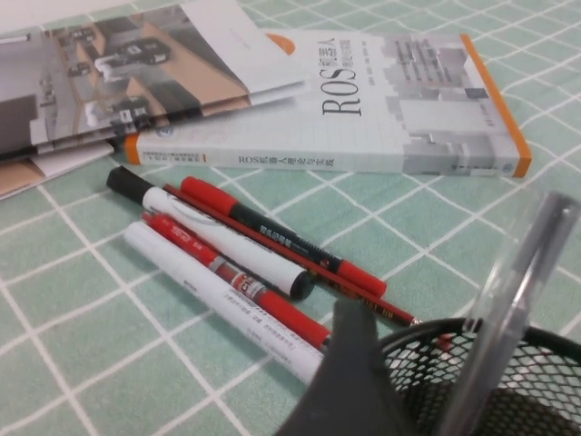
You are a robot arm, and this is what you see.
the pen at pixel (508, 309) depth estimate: 5.5 inches.
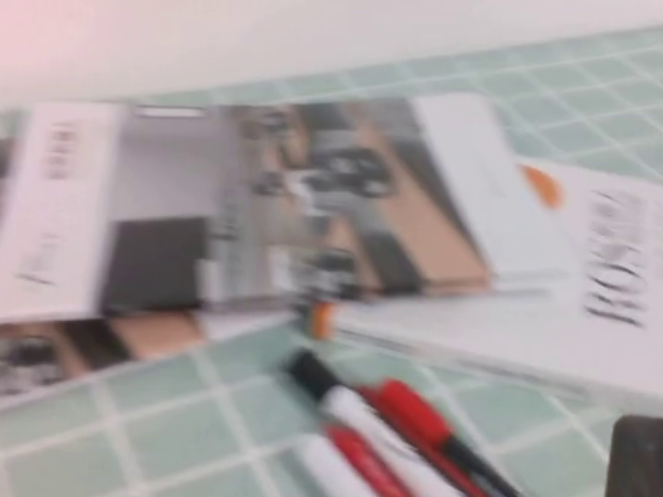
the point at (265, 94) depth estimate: 25.2 inches.
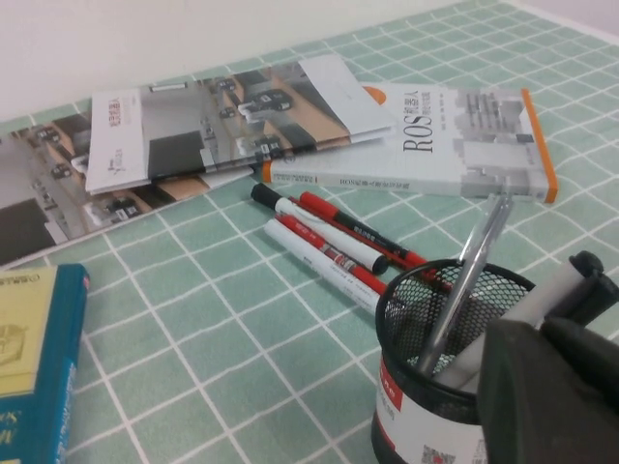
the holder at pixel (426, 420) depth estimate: 10.4 inches.
